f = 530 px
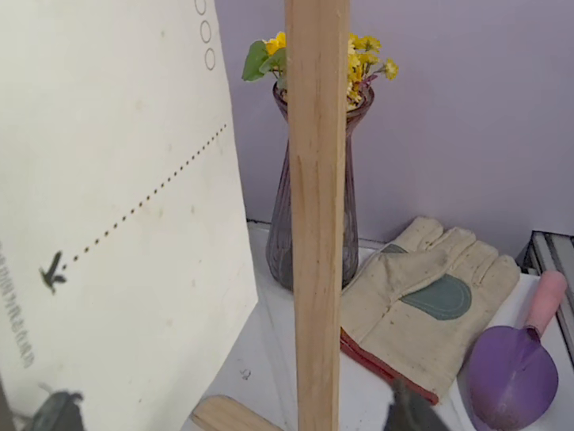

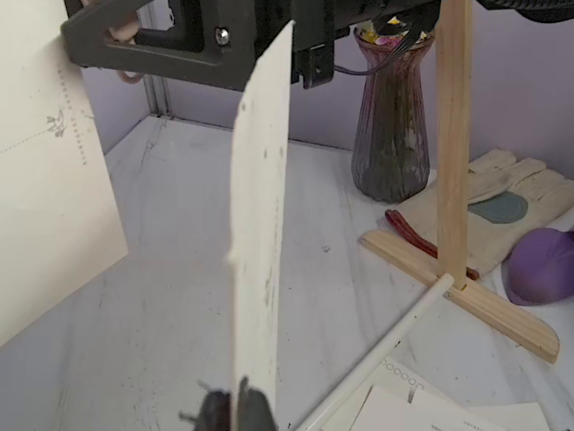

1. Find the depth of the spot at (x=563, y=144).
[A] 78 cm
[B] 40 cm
A
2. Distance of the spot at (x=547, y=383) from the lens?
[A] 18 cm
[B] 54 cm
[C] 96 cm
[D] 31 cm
B
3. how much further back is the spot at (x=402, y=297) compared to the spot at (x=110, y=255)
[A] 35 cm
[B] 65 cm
A
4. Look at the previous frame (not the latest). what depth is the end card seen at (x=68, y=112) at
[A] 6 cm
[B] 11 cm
B
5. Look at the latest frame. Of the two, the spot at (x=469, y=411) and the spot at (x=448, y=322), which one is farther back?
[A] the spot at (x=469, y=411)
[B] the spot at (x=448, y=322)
B
